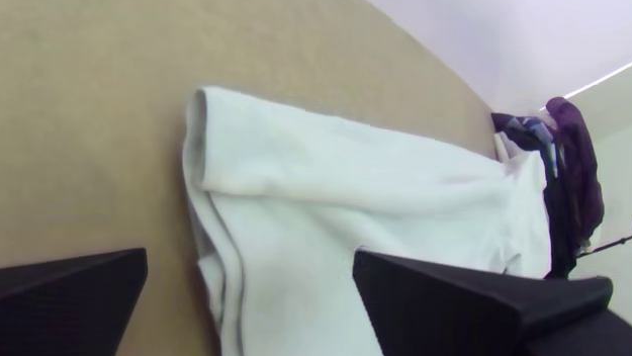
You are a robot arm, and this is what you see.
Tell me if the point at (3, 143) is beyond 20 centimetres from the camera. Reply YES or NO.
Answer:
NO
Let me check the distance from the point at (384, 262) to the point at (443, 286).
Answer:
Roughly 2.6 centimetres in a straight line.
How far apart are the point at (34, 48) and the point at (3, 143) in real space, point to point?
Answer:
4.9 centimetres or so.
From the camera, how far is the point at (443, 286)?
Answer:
Around 7.0 centimetres.
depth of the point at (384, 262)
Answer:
I'd say 9.4 centimetres.
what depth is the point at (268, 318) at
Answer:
It's roughly 13.6 centimetres from the lens.
